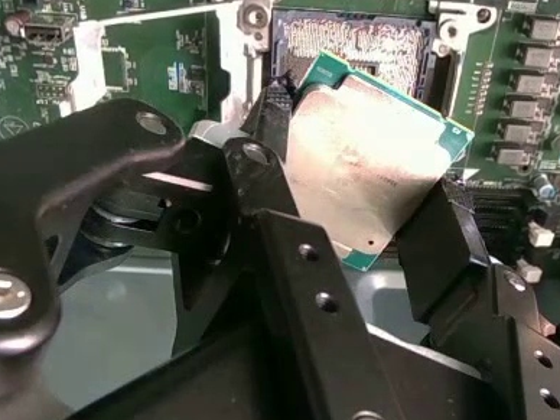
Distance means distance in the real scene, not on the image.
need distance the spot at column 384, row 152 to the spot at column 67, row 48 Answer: 135 mm
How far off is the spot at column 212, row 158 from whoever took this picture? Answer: 118 mm
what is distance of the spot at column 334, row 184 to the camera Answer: 145 mm
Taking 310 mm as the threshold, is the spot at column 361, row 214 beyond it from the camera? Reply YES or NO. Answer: NO
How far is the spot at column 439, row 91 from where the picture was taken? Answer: 217 mm
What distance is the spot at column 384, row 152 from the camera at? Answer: 143 mm
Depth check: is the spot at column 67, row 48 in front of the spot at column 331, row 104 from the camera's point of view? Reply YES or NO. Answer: NO
